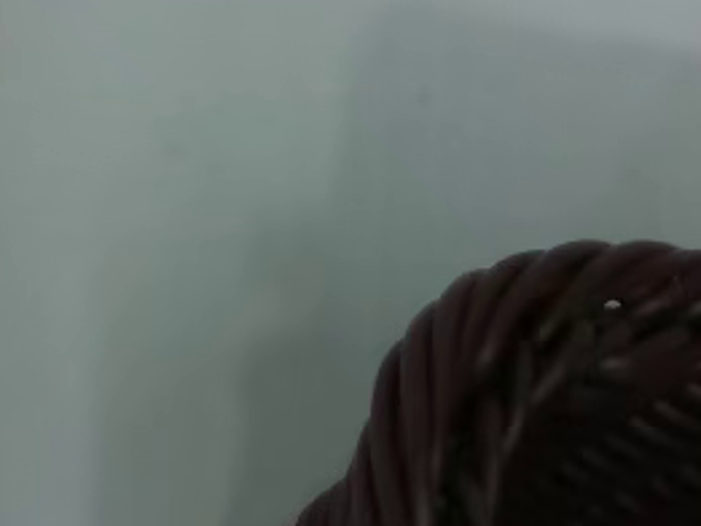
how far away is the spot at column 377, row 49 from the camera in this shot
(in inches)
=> 11
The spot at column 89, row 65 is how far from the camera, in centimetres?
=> 26
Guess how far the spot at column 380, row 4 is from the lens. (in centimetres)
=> 29
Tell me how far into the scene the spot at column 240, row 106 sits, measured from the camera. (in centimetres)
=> 28
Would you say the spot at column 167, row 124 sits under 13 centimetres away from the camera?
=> No
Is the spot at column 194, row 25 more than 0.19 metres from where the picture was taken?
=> Yes
